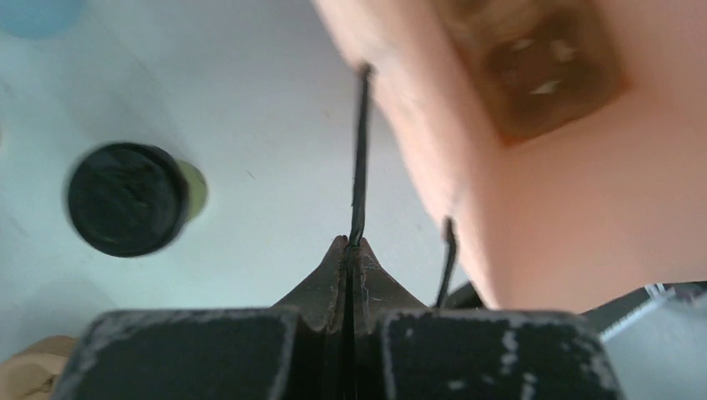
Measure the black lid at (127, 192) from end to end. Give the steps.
Physical span ≈ 8.5 cm
Opposite edges: (127, 143), (127, 257)
Span in the image = 257 − 143 = 114 px
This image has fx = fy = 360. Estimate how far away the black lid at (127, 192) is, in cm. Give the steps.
Distance = focal length × physical span ÷ span in the image = 360 × 8.5 ÷ 114 = 26.8 cm
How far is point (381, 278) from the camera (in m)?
0.10
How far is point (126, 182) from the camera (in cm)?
26.5
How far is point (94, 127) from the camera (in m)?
0.36
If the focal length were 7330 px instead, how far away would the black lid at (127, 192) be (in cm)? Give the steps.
Distance = focal length × physical span ÷ span in the image = 7330 × 8.5 ÷ 114 = 546.5 cm
